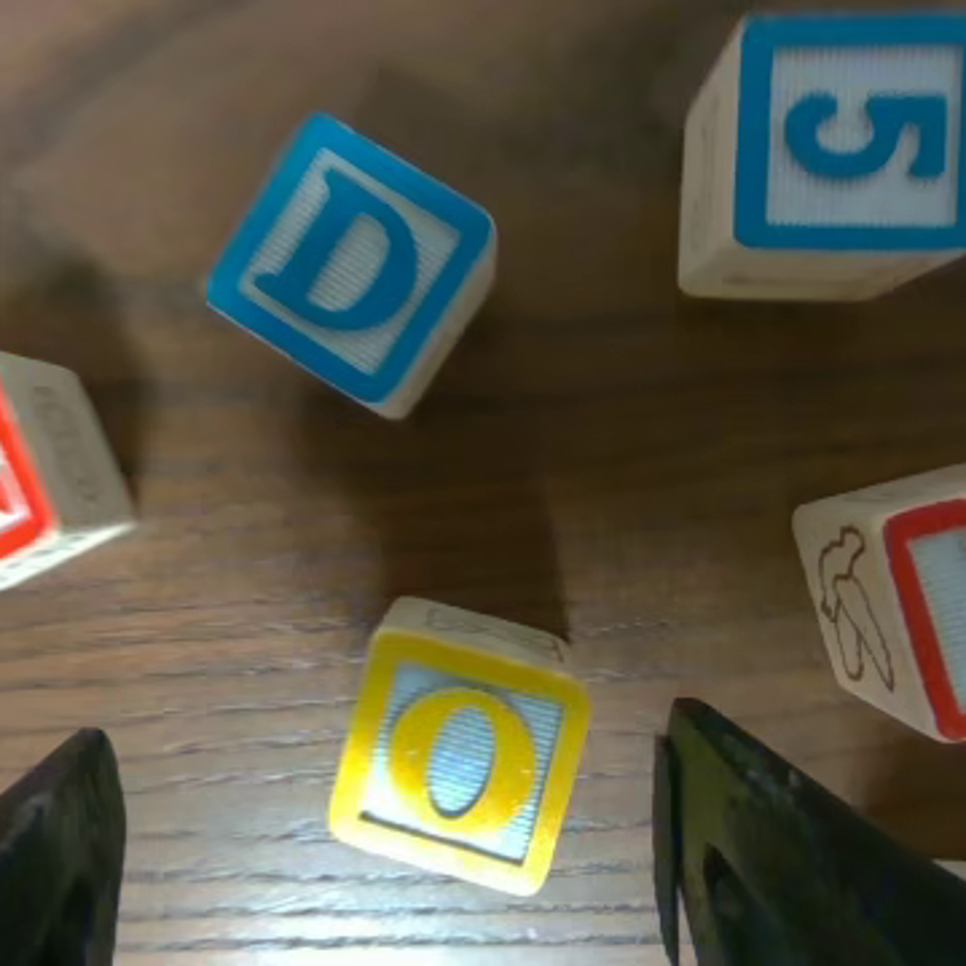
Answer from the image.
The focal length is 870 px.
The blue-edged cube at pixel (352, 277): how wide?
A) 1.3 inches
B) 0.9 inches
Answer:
A
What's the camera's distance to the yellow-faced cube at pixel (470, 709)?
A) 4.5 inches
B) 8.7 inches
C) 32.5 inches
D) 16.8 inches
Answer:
A
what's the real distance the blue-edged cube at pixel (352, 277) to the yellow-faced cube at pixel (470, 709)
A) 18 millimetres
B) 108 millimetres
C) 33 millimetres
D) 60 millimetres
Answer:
D
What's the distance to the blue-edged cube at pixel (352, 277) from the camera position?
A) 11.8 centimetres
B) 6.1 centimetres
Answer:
A
